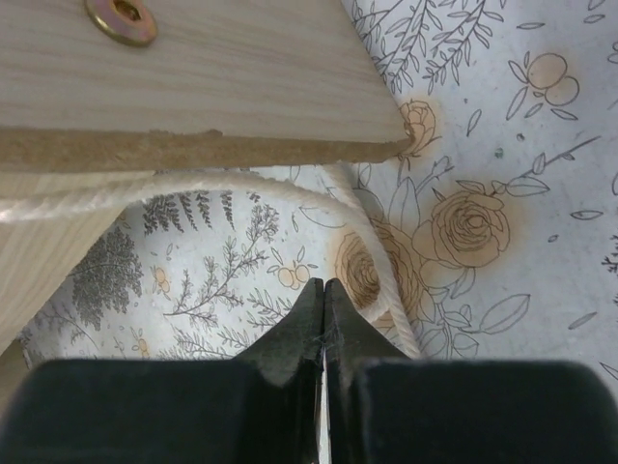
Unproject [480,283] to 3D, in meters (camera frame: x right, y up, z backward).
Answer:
(0.058, -0.017, -0.138)

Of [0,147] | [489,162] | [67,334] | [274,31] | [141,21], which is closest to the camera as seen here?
[0,147]

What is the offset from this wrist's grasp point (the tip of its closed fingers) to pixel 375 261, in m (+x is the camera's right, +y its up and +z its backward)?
(0.019, 0.009, -0.008)

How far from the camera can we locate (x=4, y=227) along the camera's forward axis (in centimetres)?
10.7

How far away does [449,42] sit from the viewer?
0.13 m

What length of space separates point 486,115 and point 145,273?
224 millimetres

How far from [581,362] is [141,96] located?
5.38 inches

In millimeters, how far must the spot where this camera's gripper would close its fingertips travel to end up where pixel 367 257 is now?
26

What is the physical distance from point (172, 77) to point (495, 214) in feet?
0.34

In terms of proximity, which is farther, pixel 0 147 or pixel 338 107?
pixel 338 107

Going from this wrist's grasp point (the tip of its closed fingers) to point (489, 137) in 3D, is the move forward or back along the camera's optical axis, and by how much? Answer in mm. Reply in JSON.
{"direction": "back", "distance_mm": 19}

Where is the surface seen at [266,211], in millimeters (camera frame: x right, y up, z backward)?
(-20, 10, -196)

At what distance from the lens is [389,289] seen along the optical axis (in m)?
0.16

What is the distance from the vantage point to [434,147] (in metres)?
0.14

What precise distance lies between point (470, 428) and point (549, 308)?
11.6cm

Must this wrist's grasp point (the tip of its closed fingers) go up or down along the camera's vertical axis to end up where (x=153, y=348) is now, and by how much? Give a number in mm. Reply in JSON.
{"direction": "down", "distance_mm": 57}

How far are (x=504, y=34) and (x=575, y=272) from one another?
7.4 centimetres

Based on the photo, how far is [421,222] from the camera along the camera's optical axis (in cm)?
14.9

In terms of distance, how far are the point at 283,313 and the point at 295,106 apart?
0.394 feet

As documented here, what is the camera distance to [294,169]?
18.2 centimetres

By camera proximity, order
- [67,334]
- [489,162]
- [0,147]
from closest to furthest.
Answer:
[0,147] → [489,162] → [67,334]

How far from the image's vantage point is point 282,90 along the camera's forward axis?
0.10 m

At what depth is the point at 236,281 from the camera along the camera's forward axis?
0.22 meters

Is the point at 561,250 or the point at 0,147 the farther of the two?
the point at 561,250

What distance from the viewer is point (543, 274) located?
125mm

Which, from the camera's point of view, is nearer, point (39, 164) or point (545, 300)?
point (39, 164)

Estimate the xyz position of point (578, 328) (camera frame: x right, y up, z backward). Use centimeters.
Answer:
(8.1, -2.9, -12.1)
